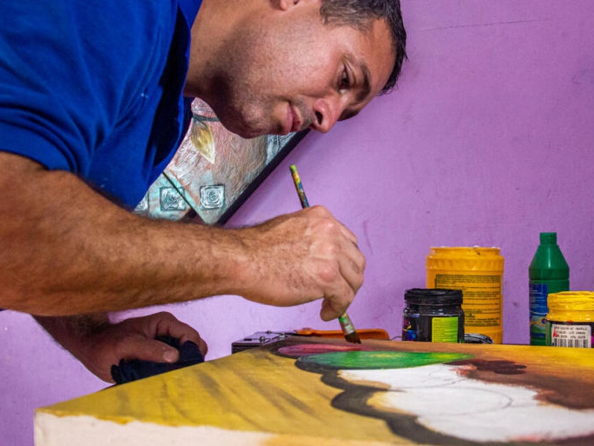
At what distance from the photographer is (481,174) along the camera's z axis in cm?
174

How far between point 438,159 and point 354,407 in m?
1.26

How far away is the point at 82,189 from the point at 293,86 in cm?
56

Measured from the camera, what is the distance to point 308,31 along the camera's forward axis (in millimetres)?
1173

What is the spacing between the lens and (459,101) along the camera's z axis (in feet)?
5.81

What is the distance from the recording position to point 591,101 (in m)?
1.65

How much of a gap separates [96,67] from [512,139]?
4.08ft

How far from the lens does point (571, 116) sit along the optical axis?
1668 mm

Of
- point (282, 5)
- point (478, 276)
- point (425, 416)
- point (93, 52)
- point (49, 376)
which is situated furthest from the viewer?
point (49, 376)

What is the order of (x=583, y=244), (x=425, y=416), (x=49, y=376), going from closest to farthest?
(x=425, y=416) < (x=583, y=244) < (x=49, y=376)

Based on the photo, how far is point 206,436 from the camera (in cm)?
55

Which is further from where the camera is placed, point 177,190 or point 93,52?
point 177,190

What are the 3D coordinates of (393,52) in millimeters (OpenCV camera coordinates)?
(194, -340, 1337)

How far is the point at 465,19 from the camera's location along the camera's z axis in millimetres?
1771

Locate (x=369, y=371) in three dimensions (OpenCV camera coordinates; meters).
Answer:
(0.09, 0.18, 0.81)

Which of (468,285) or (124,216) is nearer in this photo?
(124,216)

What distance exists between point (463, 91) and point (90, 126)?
1.24m

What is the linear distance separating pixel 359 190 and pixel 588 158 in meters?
0.60

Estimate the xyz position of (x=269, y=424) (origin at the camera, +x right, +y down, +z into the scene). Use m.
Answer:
(-0.02, 0.17, 0.55)

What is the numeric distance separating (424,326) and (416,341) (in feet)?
0.10

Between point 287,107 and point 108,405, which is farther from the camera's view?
point 287,107

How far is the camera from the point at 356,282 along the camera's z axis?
971 millimetres

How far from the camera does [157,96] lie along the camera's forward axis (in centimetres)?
98
